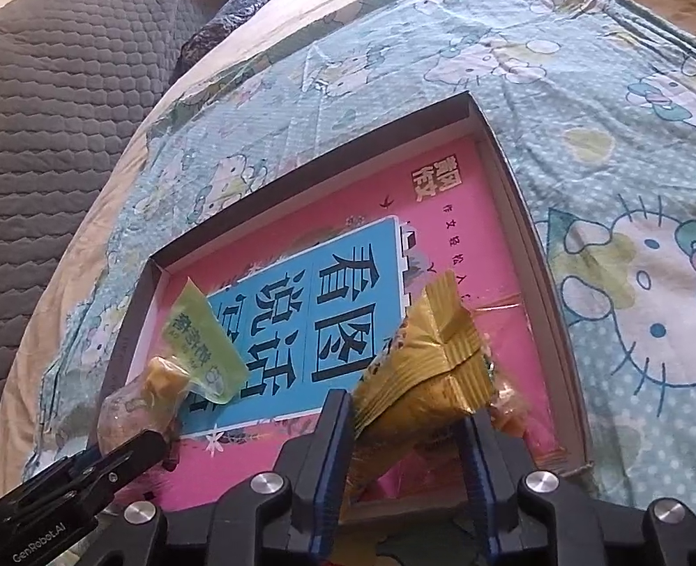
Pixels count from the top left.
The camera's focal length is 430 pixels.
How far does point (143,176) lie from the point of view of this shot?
60.8 cm
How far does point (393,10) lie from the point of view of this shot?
48.4 cm
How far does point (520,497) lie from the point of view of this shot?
7.0 cm
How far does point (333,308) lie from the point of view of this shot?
23.5 cm
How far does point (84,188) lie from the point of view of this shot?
77.5 cm
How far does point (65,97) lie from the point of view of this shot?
77.4 cm
